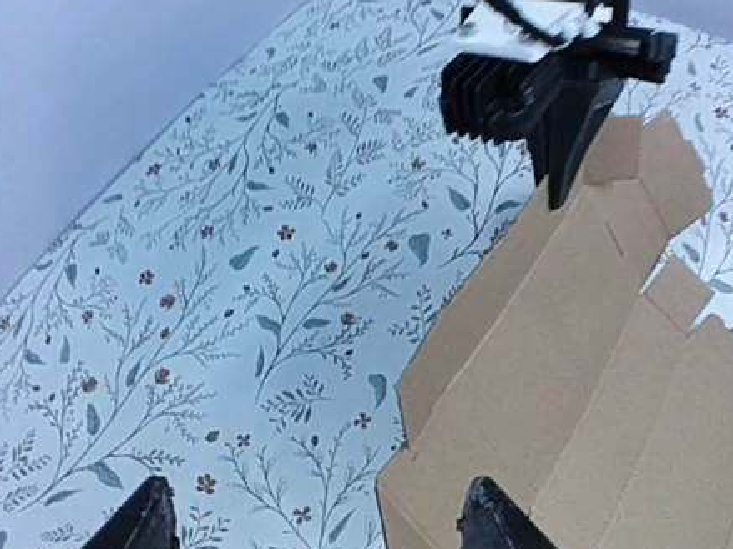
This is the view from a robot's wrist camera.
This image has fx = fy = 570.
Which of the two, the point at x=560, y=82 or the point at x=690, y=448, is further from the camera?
point at x=690, y=448
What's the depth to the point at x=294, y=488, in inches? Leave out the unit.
15.6
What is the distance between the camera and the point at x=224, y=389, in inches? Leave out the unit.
17.6
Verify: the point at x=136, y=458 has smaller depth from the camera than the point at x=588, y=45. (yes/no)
no
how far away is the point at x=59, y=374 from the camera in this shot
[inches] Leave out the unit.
18.6
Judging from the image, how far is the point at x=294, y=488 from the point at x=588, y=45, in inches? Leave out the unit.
13.5
